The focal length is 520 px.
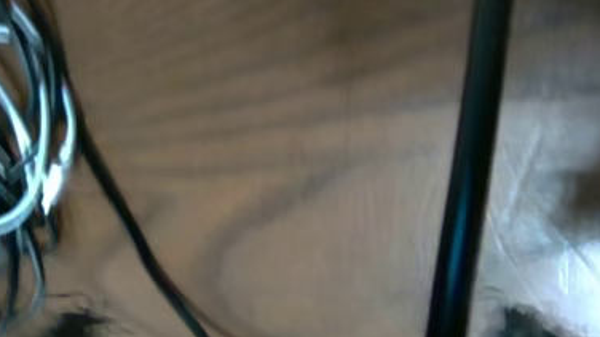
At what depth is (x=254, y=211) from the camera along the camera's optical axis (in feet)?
0.546

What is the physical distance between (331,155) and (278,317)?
0.071 m

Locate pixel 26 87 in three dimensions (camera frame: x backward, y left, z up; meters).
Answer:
(-0.218, 0.118, 0.035)

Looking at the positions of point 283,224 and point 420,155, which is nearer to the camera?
point 420,155

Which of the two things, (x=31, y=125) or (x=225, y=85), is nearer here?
(x=225, y=85)

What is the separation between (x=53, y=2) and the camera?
0.187m

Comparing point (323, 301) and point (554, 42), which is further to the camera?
point (323, 301)

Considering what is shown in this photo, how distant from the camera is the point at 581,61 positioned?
9.7cm

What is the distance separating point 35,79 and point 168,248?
0.274 feet

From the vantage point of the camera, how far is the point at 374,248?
144mm

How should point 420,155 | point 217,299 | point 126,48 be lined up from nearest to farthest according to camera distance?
point 420,155, point 126,48, point 217,299

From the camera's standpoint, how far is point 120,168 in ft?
0.669

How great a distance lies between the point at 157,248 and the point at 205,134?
68 millimetres

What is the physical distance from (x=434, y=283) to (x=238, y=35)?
0.278 feet

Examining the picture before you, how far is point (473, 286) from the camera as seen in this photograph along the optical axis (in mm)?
130

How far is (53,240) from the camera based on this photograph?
10.43 inches

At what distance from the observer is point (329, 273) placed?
0.158 meters

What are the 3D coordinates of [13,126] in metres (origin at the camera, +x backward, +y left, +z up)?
(-0.210, 0.119, 0.017)

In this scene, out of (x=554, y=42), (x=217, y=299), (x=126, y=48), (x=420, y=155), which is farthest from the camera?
(x=217, y=299)

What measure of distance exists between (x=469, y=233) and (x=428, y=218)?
0.011 metres

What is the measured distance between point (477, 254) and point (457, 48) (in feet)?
0.163

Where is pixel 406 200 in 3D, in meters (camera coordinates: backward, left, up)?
(-0.132, -0.027, -0.008)

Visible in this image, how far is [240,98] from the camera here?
151 millimetres
